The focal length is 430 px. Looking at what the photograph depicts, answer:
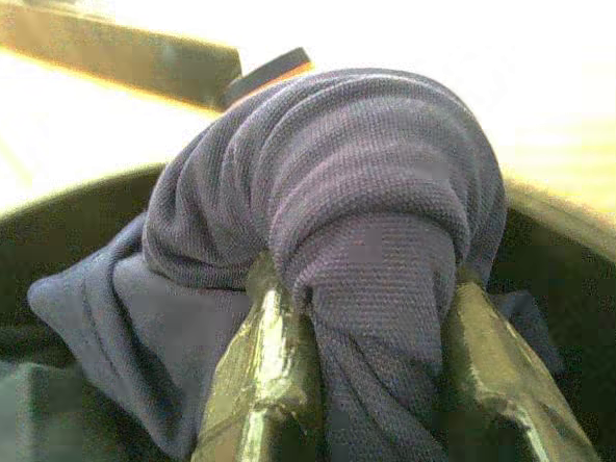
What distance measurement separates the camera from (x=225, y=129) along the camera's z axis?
0.312 ft

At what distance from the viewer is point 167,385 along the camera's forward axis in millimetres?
116

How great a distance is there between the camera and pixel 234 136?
3.38 inches

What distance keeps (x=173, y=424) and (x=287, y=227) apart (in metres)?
0.09

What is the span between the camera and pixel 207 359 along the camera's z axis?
0.355 feet

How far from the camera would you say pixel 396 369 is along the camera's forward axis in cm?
5.6

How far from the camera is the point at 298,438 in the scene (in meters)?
0.05

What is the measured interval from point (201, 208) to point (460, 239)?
0.06m

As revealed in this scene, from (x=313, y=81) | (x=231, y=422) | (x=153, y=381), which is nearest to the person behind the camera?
(x=231, y=422)

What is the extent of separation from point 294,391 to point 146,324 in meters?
0.07

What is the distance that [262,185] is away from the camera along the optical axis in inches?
2.95

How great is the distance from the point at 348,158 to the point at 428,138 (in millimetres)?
14

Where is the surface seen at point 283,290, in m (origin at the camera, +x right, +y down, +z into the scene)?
(-0.004, 0.009, 0.066)

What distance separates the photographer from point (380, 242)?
0.186 feet

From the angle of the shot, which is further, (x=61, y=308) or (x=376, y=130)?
(x=61, y=308)

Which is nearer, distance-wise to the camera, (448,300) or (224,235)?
(448,300)

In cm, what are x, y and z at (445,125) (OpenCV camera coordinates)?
(2.2, -1.7, 6.8)
